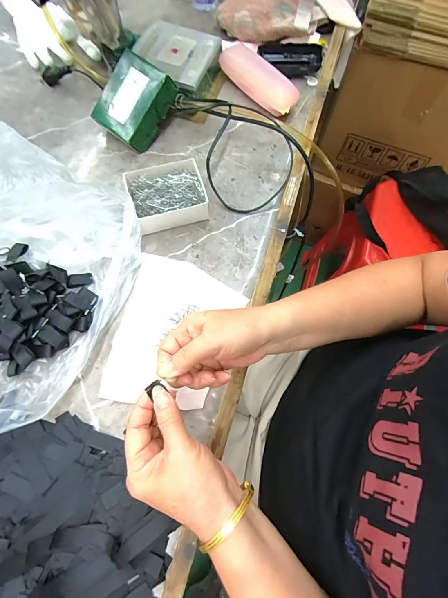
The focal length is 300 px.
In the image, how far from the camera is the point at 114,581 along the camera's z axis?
29.1 centimetres

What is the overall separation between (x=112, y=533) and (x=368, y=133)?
84.5cm

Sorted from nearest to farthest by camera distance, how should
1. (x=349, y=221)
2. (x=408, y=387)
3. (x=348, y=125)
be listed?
1. (x=408, y=387)
2. (x=348, y=125)
3. (x=349, y=221)

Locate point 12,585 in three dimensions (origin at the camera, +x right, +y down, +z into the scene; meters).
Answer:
(-0.180, 0.244, 0.257)

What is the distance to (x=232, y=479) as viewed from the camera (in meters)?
0.250

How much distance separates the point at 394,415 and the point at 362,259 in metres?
0.457

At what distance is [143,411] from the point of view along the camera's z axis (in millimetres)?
256

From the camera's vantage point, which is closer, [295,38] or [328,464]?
[328,464]

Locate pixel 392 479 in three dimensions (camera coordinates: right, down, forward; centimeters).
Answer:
(11.9, 12.7, 21.3)

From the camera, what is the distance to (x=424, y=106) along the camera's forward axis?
0.601 meters

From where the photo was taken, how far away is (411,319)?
33.2 cm

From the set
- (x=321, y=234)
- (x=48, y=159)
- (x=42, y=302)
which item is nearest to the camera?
(x=42, y=302)

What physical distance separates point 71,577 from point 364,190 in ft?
2.656

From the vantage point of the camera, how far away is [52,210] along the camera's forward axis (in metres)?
0.399

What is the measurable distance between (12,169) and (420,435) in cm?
53.9

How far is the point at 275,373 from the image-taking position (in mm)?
424

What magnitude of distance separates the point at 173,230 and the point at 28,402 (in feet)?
0.899

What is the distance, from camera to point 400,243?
2.080 feet

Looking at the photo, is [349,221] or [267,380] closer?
[267,380]

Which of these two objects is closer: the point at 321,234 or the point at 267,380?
the point at 267,380

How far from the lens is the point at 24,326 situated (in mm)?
346

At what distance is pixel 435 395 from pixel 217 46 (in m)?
0.580

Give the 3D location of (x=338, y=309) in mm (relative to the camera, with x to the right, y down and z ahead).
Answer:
(117, 11, 308)
